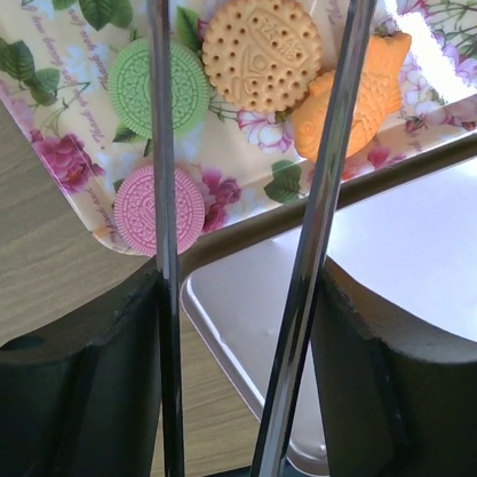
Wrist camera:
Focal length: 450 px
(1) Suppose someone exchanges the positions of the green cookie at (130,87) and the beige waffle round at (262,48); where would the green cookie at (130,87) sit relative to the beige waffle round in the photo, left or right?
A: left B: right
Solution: B
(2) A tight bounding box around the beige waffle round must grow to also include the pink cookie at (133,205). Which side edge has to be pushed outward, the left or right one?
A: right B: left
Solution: B
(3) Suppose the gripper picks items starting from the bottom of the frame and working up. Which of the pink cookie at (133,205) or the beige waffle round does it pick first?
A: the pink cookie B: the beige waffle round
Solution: A
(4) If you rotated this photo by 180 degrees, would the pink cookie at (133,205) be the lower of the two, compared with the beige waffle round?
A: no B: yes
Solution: A
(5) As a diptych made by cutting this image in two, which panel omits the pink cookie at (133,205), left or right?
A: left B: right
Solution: B
